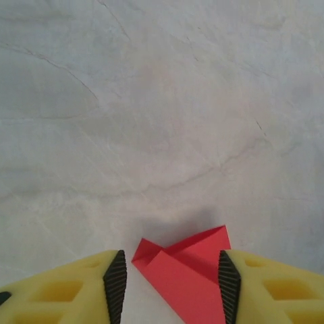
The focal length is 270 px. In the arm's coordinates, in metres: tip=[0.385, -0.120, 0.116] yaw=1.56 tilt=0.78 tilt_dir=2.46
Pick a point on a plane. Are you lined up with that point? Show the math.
Plane: at (190, 277)
Where the gripper would land if lowered vertically: (93, 233)
Gap right in the image ≈ 0.063 m
Gap up in the image ≈ -0.032 m
Image right, in the arm's axes = (cos(yaw), sin(yaw)) = (cos(1.56), sin(1.56)) = (0.011, 1.000)
Image up, in the arm's axes = (-sin(yaw), cos(yaw)) = (-1.000, 0.011)
Move = gap right × image right + gap up × image up = 0.063 × (0.011, 1.000) + (-0.032) × (-1.000, 0.011) = (0.033, 0.063) m
Goal = tip + move = (0.385, -0.120) + (0.033, 0.063) = (0.418, -0.057) m
Distance to move = √(0.033² + 0.063²) = 0.071 m
Lined up (within 0.02 m)? 0.071 ≥ 0.02, so no
